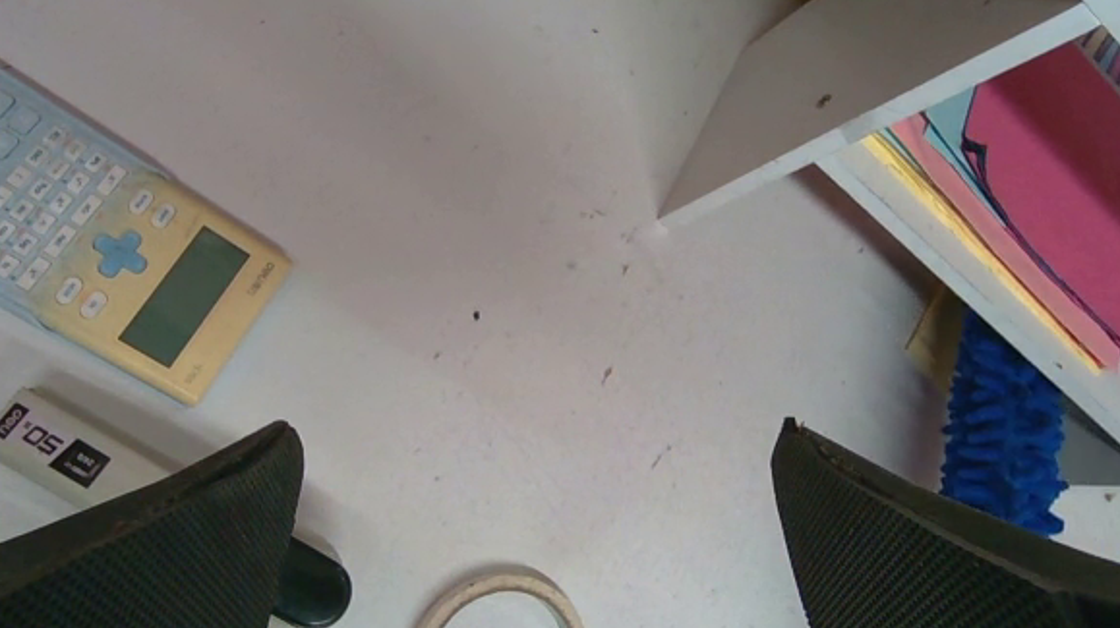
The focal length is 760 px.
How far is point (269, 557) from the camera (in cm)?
13.1
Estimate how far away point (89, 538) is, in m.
0.088
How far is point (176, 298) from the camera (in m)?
0.318
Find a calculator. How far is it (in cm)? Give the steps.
Location: (55, 223)
Edge pixels: (7, 307), (113, 141)
Size in pixels = √((113 - 7)² + (307 - 141)²) = 197 px
Real size ≈ 8.0 cm
Depth = focal length × real size / size in pixels = 760 × 8.0 / 197 = 30.9 cm
